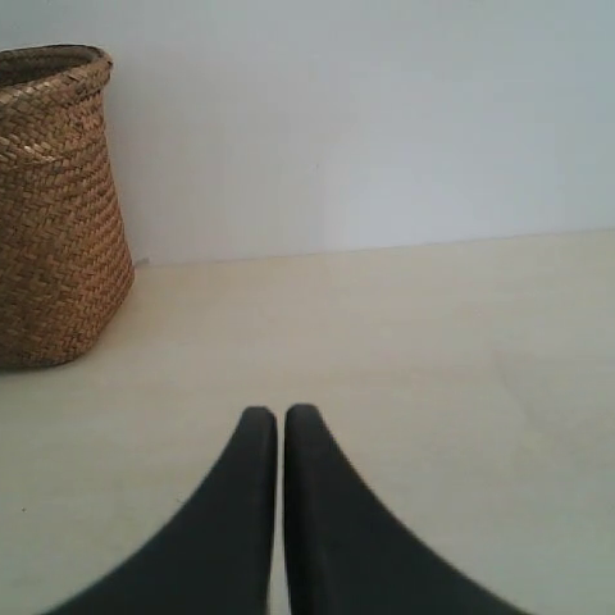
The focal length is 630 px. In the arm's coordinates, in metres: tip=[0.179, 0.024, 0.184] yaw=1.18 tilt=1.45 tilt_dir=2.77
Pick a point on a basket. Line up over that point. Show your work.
Basket: pixel (0, 206)
Spot straight below the gripper: below the picture
Offset right in the picture ~ -0.202 m
Offset up in the picture ~ 0.326 m
Picture right, in the arm's axes = (cos(yaw), sin(yaw)) = (cos(1.18), sin(1.18)) = (0.381, 0.925)
Picture up, in the arm's axes = (-sin(yaw), cos(yaw)) = (-0.925, 0.381)
Move = offset right * picture right + offset up * picture up = -0.202 * (0.381, 0.925) + 0.326 * (-0.925, 0.381) = (-0.379, -0.063) m
Target = tip + move = (0.179, 0.024) + (-0.379, -0.063) = (-0.200, -0.039) m
Distance to move = sqrt((-0.379)**2 + (-0.063)**2) = 0.384 m
Lined up already (within 0.02 m)? 0.384 >= 0.02, so no
